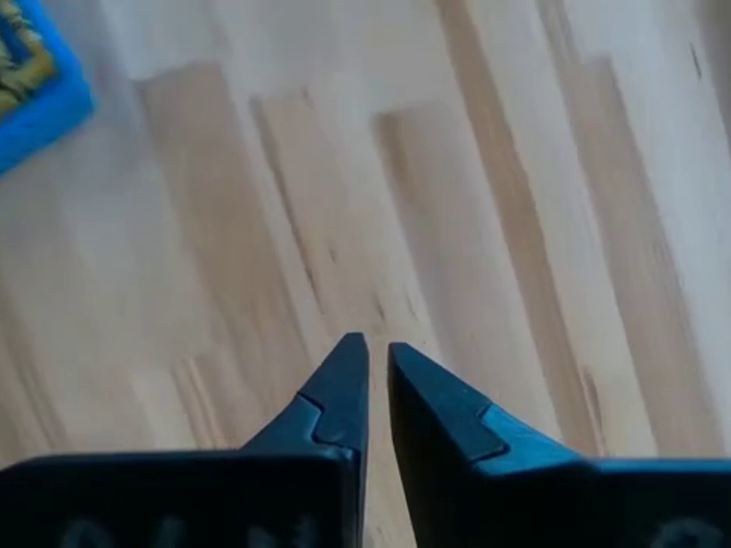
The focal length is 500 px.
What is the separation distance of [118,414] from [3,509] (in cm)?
20.0

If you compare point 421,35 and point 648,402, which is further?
point 648,402

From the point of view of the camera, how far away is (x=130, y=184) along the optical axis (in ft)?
0.670

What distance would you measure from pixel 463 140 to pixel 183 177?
0.404 feet

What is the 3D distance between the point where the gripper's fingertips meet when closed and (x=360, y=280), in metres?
0.113

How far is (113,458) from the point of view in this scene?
3.5cm

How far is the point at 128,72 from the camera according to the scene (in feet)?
0.658

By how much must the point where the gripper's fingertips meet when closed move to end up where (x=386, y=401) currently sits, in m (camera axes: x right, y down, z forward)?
(0.004, 0.039, 0.117)

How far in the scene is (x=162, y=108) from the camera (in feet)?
0.668

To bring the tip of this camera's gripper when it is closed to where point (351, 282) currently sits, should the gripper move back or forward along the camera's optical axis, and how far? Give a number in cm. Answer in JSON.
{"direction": "forward", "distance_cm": 11.1}

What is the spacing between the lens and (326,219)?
21.7 cm

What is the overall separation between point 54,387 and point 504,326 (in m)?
0.202

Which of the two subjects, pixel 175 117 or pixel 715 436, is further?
pixel 715 436

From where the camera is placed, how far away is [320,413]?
70mm

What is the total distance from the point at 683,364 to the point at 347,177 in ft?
0.609

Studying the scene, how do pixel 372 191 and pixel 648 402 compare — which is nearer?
pixel 372 191

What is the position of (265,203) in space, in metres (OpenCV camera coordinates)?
(-0.043, -0.031, 0.213)

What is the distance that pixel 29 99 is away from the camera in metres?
0.183

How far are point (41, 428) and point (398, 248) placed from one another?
17.5 cm

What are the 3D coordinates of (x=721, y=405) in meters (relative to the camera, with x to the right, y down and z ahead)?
(0.175, 0.065, 0.251)

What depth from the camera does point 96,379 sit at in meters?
0.209

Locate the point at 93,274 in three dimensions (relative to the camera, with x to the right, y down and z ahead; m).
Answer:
(-0.116, 0.000, 0.205)

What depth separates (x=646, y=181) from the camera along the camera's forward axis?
0.775ft

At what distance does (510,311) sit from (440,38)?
126 millimetres

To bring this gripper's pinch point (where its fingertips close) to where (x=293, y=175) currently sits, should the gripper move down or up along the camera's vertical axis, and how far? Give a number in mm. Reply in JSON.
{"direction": "up", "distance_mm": 61}
